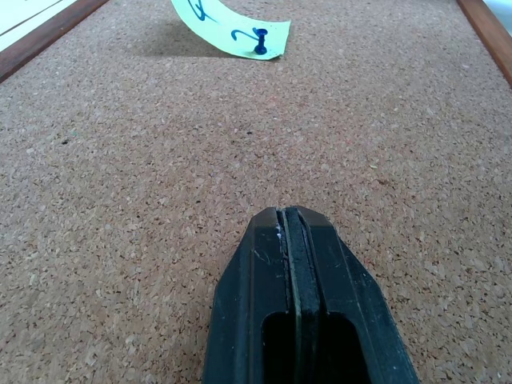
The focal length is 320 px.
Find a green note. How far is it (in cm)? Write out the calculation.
Location: (225, 28)
Edge pixels: (177, 13), (285, 45)
Size in the image = √((285 − 177)² + (45 − 13)²) = 113 px
True size ≈ 6.5 cm
Distance from the camera = focal length × true size / size in the image = 320 × 6.5 / 113 = 18.4 cm
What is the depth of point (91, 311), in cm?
8.8
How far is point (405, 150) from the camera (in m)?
0.133
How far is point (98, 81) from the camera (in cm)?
16.3
